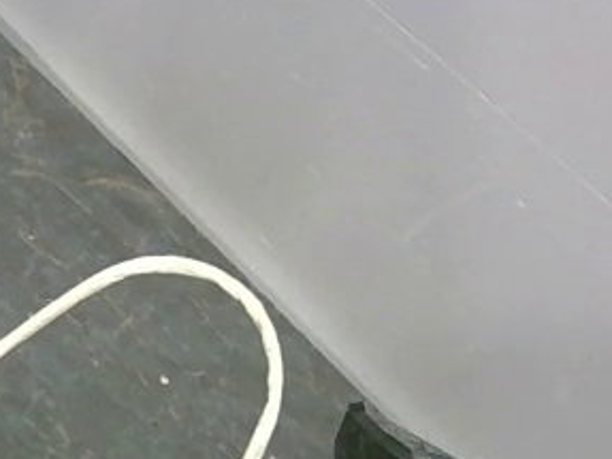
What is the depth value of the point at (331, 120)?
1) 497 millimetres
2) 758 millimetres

2)

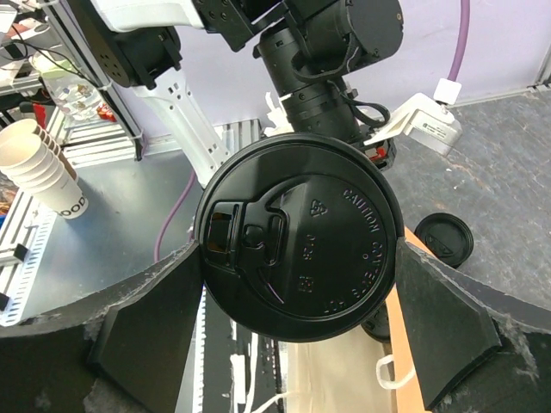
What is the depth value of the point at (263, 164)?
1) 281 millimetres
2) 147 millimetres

2)

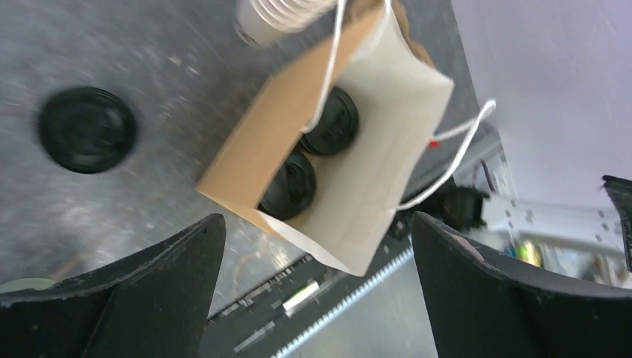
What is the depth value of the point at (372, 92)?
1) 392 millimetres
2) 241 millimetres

1)

